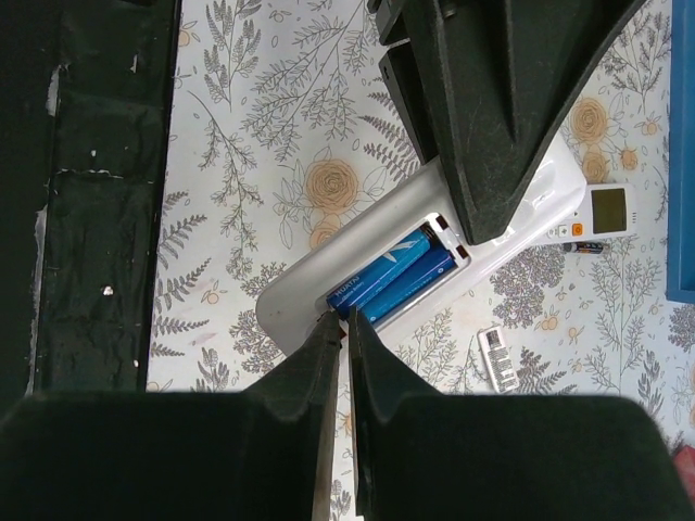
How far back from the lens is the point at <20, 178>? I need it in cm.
approximately 26.0 cm
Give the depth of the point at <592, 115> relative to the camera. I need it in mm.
approximately 367 mm
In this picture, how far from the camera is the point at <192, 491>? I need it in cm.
approximately 3.0 cm
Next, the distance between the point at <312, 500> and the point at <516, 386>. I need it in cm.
approximately 33.6 cm
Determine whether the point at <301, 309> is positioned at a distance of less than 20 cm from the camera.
yes
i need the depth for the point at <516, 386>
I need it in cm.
approximately 35.7 cm
